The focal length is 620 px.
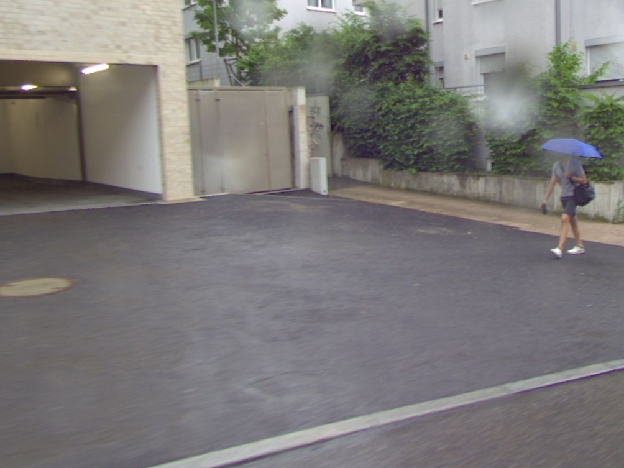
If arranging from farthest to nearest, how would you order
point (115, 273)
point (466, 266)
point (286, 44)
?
point (286, 44) → point (466, 266) → point (115, 273)

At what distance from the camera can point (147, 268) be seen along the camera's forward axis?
24.5ft

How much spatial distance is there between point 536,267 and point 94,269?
549 centimetres

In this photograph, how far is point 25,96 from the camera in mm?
17829

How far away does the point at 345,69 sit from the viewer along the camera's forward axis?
19274mm

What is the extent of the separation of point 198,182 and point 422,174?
19.6ft

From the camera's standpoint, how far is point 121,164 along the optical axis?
14378 mm

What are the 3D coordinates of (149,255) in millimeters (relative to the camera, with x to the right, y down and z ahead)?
(-1988, 238, 8006)

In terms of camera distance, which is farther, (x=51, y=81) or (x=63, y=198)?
(x=51, y=81)

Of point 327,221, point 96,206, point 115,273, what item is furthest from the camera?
point 96,206

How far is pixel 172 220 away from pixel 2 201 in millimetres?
5307

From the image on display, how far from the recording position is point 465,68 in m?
18.0

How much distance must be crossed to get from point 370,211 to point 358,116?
20.9 feet

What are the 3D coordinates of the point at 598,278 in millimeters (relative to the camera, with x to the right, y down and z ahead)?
(3629, 548, 7539)

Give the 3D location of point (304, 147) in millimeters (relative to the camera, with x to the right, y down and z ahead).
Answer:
(-172, -2314, 17140)

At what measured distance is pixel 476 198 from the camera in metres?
15.3

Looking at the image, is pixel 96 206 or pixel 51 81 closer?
pixel 96 206

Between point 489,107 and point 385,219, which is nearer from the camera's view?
point 385,219

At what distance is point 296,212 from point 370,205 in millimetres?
3245

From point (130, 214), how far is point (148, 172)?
8.68ft

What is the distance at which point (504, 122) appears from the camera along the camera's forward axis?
1432 centimetres

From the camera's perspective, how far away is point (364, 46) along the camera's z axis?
19.4 meters

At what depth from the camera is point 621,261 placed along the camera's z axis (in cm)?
869
